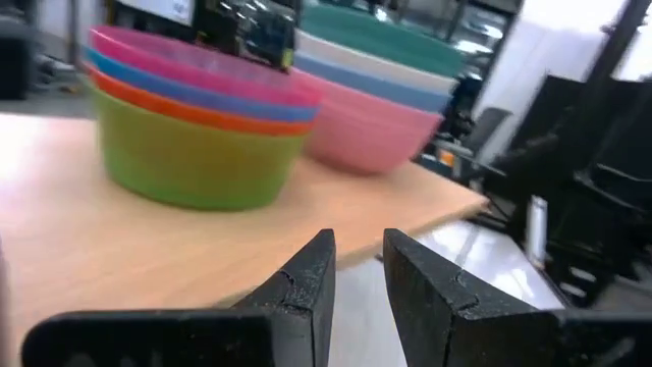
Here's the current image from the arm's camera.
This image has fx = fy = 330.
Tell me whether the point at (x=13, y=99) is closer to the camera than the smaller bowls at (x=195, y=117).
Options: Yes | No
No
Between the point at (x=53, y=187) and the smaller bowls at (x=195, y=117), how far is it?
Options: 52 mm | 76 mm
76 mm
Please identify which of the point at (x=534, y=47) and the point at (x=354, y=31) is nearest the camera.
Options: the point at (x=534, y=47) | the point at (x=354, y=31)
the point at (x=354, y=31)
Distance between the point at (x=457, y=300) and the point at (x=354, y=31) please
Options: 226 mm | 464 mm
226 mm
How far into the scene is the point at (x=457, y=300), counting from the camera?
Options: 62 mm | 36 mm | 106 mm
62 mm
What is the depth value of the point at (x=53, y=187)?
Options: 150 mm | 238 mm
150 mm
